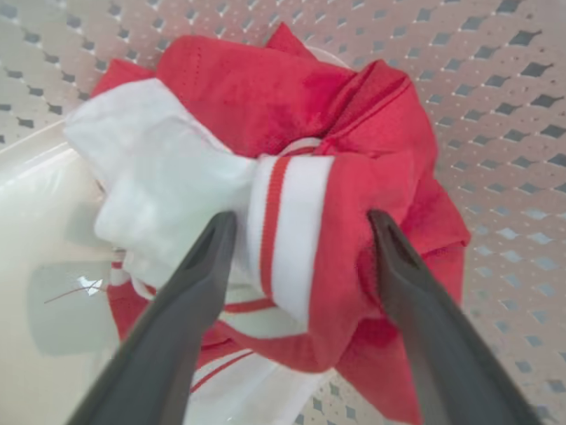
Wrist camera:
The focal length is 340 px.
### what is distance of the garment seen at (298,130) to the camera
14.9 centimeters

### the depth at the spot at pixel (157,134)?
12.4 centimeters

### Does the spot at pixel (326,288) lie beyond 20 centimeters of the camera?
no

